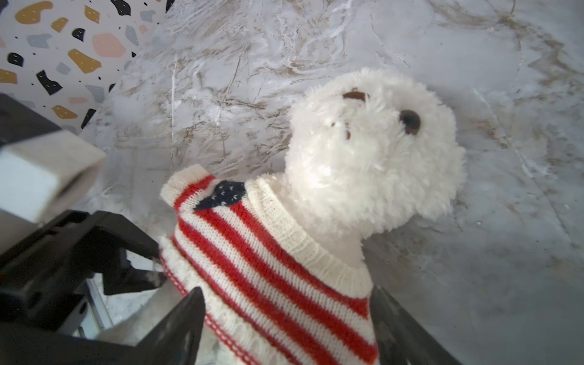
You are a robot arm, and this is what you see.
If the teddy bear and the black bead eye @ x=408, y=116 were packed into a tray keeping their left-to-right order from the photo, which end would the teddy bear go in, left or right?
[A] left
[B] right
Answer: A
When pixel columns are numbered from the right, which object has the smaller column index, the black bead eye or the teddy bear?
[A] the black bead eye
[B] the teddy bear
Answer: A
